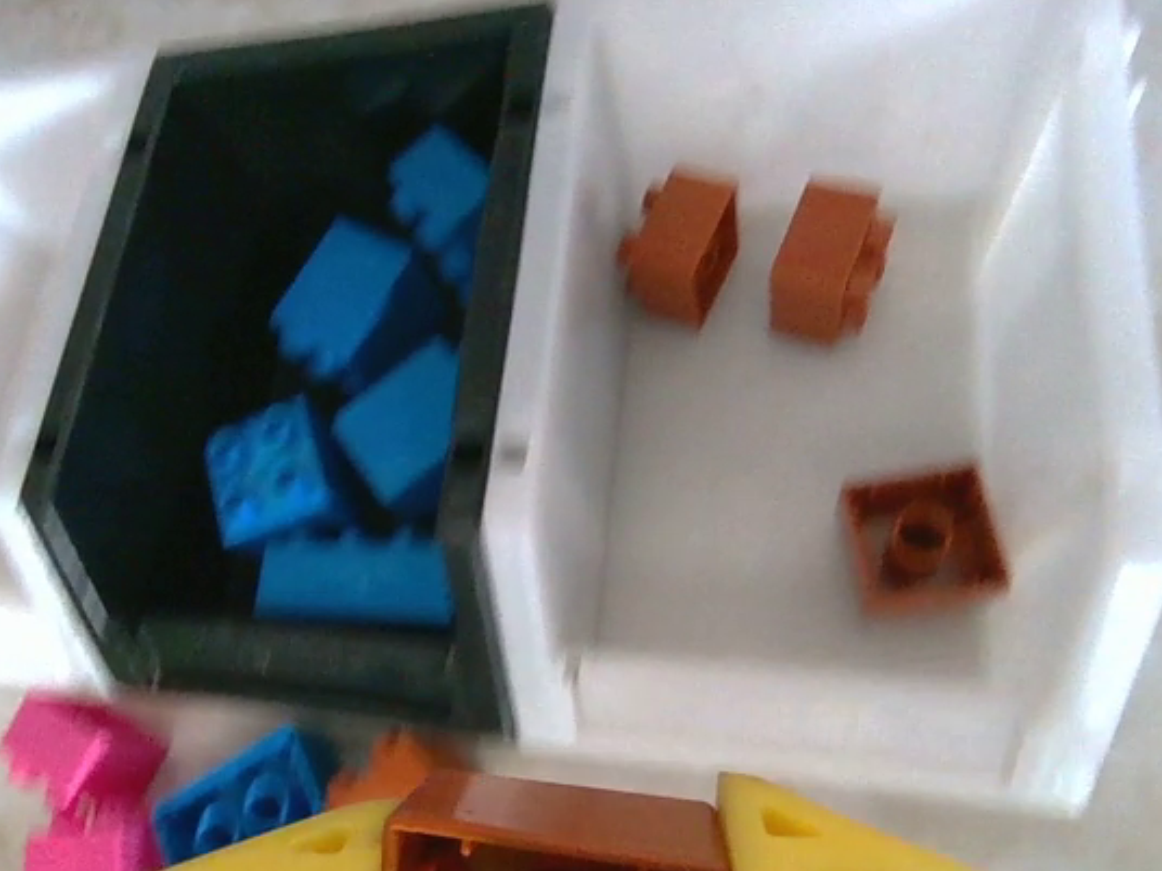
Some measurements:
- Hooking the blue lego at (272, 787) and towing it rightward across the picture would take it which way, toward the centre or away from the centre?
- Toward the centre.
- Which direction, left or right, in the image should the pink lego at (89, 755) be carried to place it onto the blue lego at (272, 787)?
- Right.
